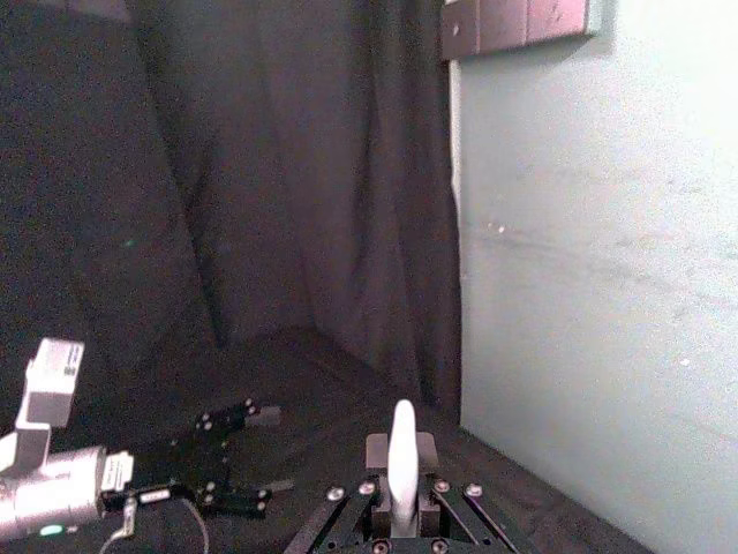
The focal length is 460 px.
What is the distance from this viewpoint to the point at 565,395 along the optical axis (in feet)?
2.623

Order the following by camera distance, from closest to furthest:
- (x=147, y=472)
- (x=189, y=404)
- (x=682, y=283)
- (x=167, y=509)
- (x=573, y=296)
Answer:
(x=147, y=472) < (x=167, y=509) < (x=682, y=283) < (x=189, y=404) < (x=573, y=296)

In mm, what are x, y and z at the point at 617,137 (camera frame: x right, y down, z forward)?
(346, -194, 626)

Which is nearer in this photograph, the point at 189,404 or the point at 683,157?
the point at 683,157

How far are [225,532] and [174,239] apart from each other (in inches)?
18.86

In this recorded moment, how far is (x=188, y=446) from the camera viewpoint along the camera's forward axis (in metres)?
0.403

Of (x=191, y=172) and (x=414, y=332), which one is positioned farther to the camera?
(x=414, y=332)

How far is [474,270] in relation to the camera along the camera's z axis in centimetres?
90.5

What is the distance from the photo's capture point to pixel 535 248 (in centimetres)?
77.8

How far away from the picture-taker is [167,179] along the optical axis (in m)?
0.731

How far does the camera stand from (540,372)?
32.72 inches

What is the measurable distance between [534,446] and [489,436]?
0.381ft

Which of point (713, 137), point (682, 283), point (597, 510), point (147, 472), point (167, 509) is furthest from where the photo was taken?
point (597, 510)

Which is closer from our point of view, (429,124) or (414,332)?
(429,124)

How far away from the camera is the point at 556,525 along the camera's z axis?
0.435 meters

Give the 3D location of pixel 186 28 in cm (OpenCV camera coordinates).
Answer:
(-27.8, -38.2, 68.9)

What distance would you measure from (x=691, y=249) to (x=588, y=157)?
188mm

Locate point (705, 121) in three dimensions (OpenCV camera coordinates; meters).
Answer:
(0.407, -0.188, 0.543)

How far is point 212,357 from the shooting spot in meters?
0.818

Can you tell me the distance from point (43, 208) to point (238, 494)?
547 millimetres

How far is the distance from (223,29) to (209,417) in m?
0.596

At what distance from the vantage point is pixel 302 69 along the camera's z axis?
763 mm

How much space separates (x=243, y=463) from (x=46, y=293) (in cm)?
42.4
